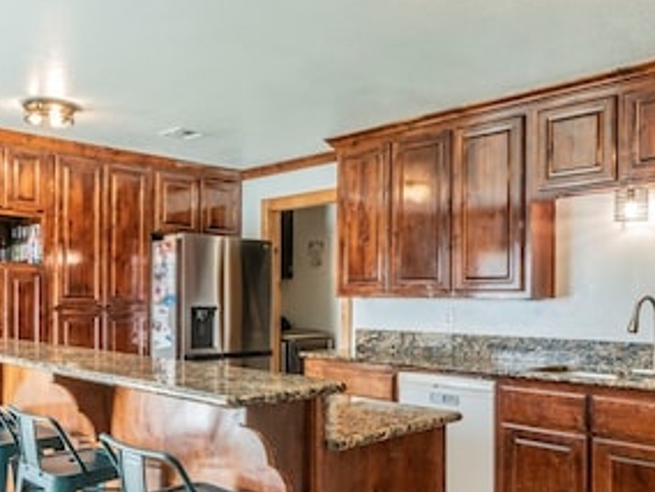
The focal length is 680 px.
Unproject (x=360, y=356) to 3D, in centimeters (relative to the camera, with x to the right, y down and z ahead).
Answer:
(19, 69, 418)

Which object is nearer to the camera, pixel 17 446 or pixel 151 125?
pixel 17 446

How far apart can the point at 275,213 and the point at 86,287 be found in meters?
1.72

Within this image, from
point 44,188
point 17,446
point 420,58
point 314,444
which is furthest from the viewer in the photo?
point 44,188

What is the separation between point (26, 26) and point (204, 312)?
2793 mm

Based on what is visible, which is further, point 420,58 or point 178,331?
point 178,331

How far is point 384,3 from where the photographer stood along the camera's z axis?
8.42ft

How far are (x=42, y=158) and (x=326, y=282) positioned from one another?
10.6 ft

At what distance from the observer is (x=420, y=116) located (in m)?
4.18

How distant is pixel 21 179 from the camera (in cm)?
445

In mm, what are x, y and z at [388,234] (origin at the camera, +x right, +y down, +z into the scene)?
(369, -60, 4383)

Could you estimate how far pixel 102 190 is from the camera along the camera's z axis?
492 centimetres

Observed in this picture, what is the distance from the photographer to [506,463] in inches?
136

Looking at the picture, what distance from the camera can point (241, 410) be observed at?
1.65 meters

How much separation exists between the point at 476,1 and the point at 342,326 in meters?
2.91

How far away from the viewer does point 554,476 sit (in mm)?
3287

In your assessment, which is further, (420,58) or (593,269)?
(593,269)

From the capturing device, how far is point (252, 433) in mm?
1742

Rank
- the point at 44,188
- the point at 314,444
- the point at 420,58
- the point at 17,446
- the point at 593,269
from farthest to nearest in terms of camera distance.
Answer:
the point at 44,188 → the point at 593,269 → the point at 420,58 → the point at 17,446 → the point at 314,444

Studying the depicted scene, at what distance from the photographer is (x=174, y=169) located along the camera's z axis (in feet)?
17.6

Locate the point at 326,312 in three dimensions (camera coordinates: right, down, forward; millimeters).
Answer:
(-38, 696, 6867)

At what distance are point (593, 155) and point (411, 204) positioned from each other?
110 cm

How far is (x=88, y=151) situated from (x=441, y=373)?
2.95 meters
